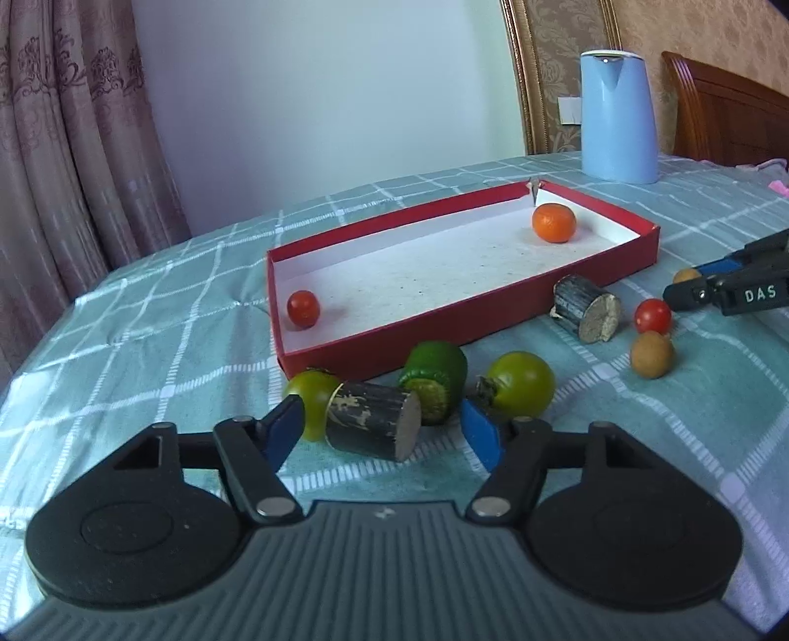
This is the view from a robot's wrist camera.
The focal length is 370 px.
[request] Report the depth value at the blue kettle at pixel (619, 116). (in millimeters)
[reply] roughly 440 millimeters
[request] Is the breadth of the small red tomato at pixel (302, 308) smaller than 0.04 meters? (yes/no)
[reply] yes
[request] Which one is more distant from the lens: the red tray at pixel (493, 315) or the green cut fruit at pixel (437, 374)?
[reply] the red tray
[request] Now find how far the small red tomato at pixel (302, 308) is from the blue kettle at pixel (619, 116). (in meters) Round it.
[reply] roughly 0.57 meters
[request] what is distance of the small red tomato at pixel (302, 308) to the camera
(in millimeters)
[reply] roughly 259 millimeters
